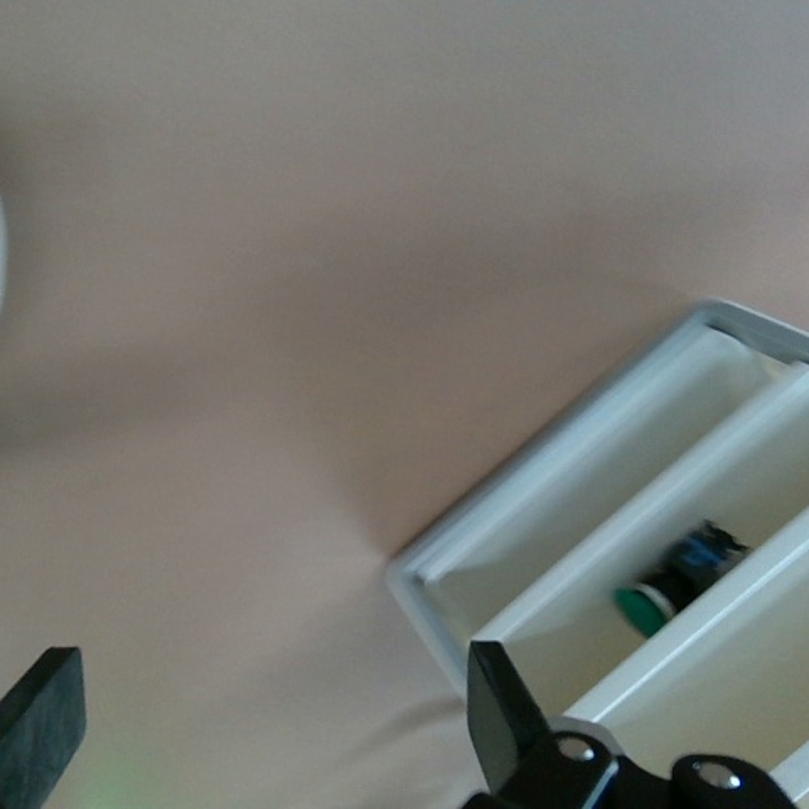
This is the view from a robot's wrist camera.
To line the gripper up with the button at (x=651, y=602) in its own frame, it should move 21.3 cm right and 7.5 cm down.
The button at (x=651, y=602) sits 32.1 cm from the gripper's fingertips.
